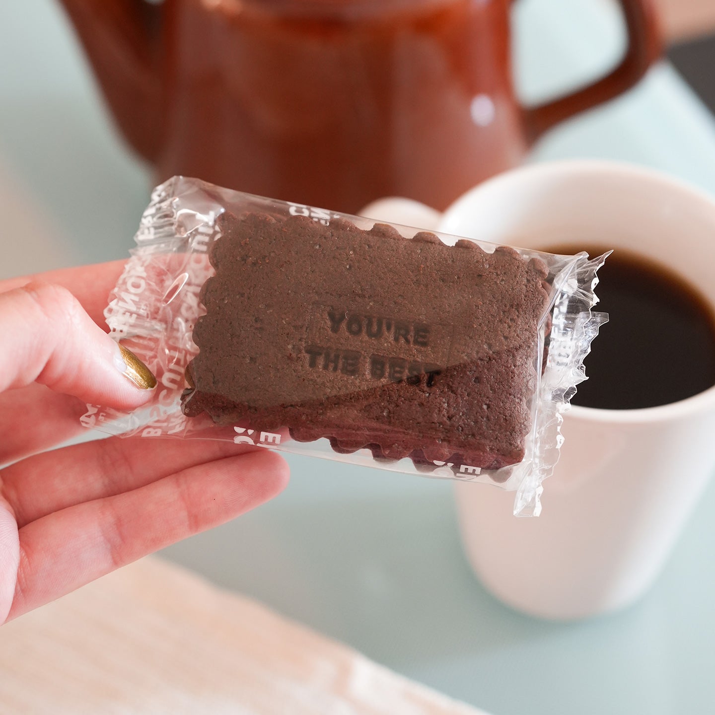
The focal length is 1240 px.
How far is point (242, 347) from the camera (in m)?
0.23
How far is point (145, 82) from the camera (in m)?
0.30
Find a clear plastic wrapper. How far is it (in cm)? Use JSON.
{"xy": [350, 337], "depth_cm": 22.4}
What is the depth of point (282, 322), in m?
0.23
